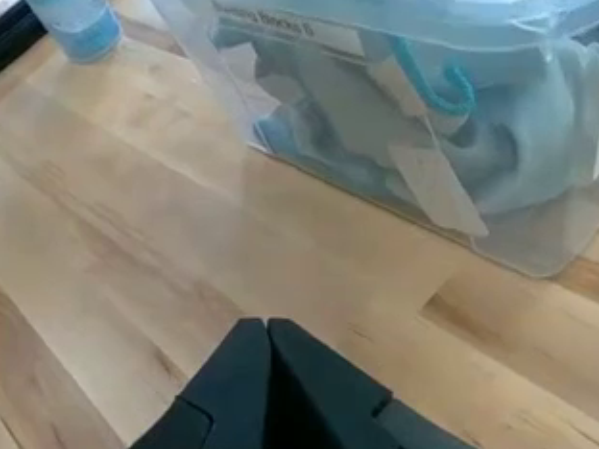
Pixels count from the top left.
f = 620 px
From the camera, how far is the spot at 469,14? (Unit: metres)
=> 0.170 m.
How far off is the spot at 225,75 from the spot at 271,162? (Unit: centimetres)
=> 6.6 cm.
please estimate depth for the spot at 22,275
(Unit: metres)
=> 0.391 m.
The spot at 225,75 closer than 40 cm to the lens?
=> Yes.
